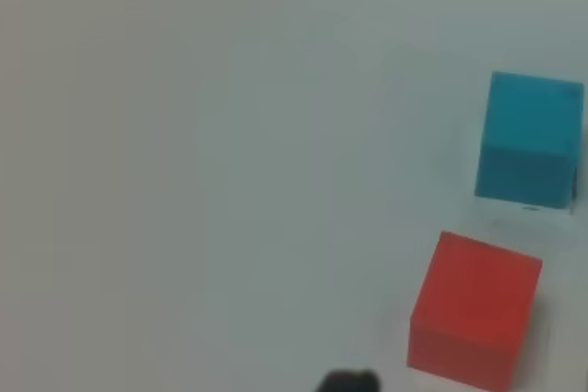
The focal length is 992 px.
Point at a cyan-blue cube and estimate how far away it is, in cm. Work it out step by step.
Position in the image: (529, 136)
Opposite edges: (524, 203), (539, 77)
Apparent span = √((539 - 524)² + (203 - 77)²) = 127 px
Real span ≈ 5.5 cm
Depth = focal length × real span / apparent span = 992 × 5.5 / 127 = 43.0 cm
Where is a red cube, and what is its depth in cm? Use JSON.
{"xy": [477, 312], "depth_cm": 36.3}
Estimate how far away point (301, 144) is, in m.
0.45
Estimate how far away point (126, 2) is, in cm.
49.3
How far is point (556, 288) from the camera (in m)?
0.41
